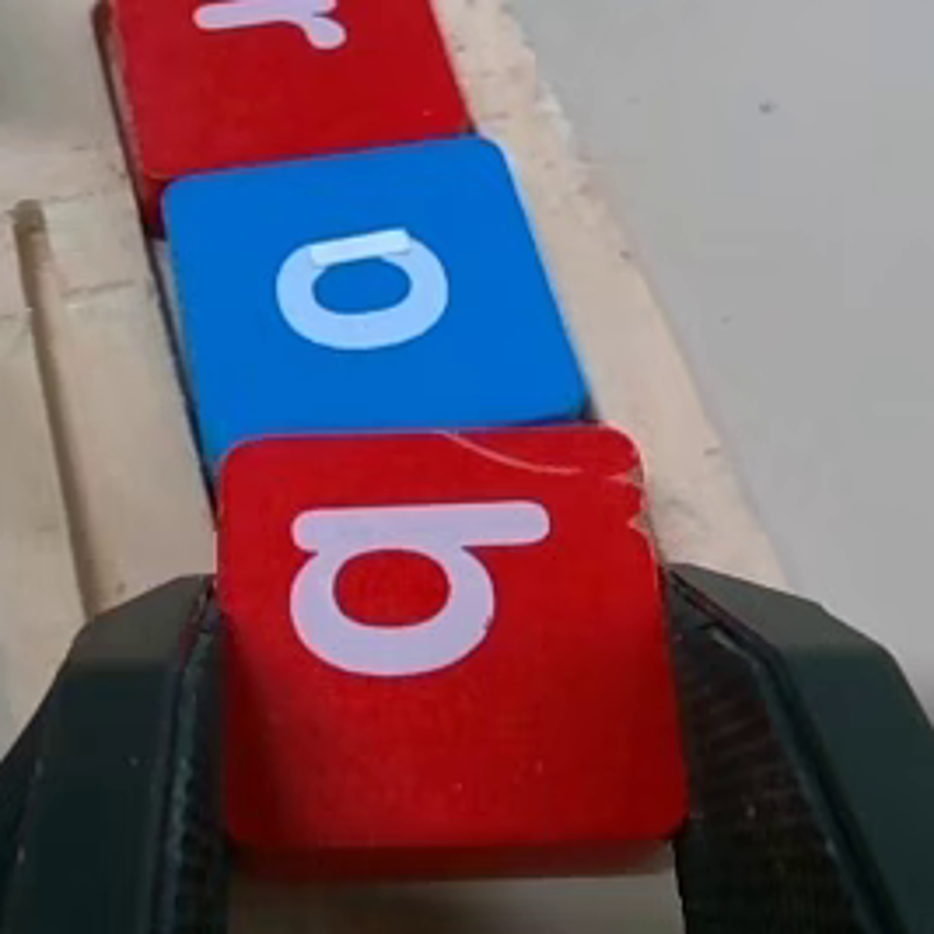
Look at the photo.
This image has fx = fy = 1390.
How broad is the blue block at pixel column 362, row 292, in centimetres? Best guess: 2.9 centimetres.
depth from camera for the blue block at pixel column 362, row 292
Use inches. About 4.3 inches from the camera.
